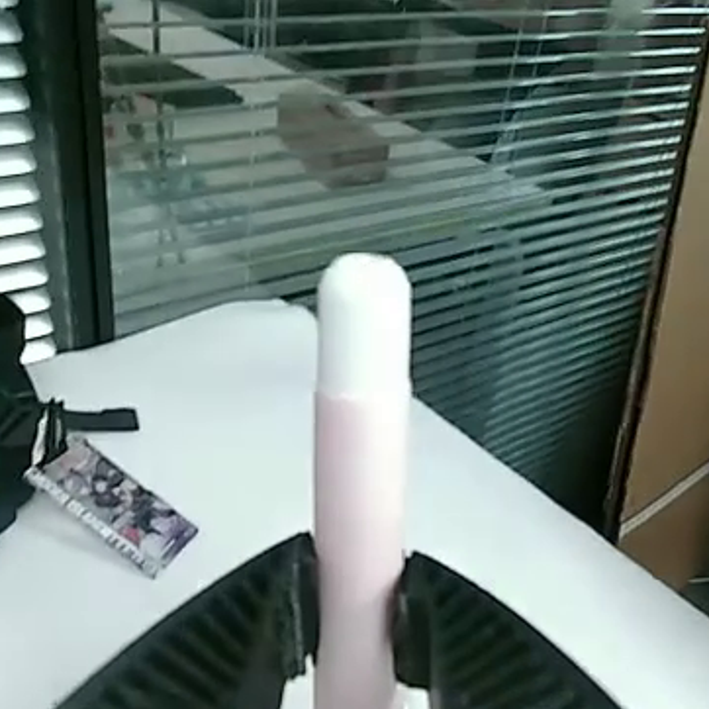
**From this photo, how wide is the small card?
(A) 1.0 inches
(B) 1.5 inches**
(B) 1.5 inches

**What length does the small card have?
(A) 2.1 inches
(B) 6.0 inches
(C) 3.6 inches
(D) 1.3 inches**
(C) 3.6 inches

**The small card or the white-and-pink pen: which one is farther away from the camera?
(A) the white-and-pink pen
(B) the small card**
(B) the small card

